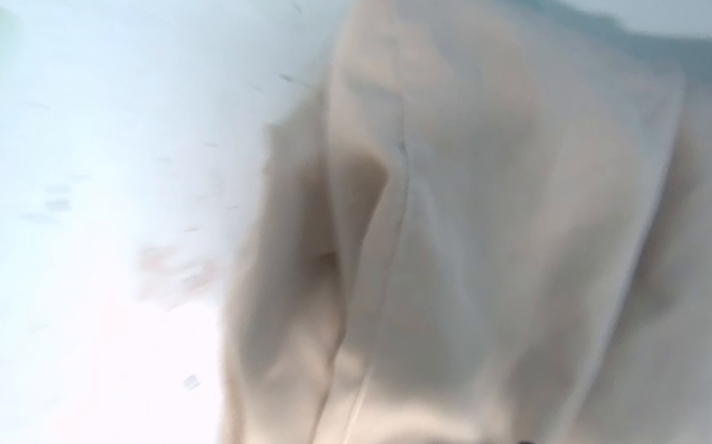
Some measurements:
### Give an estimate of the distance between point (33, 7) and point (120, 302). I need it in cm.
10.1

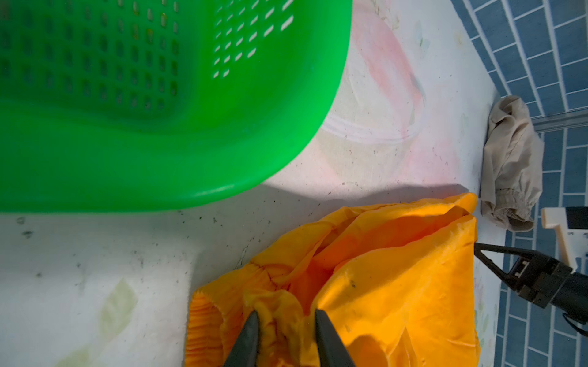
### Give an estimate of the distance between point (87, 17) and point (308, 105). I need it in cm.
12.7

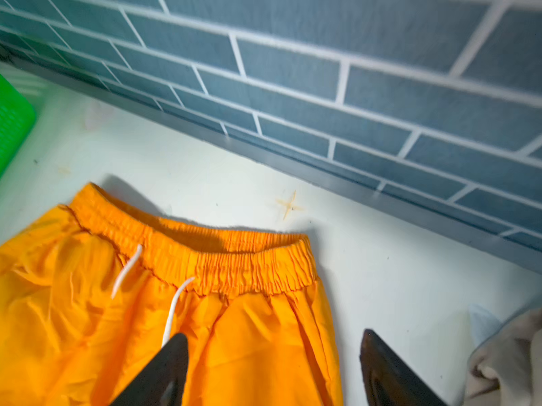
### Give an estimate of the distance between point (138, 150) and point (538, 268). I need it in cm.
46.9

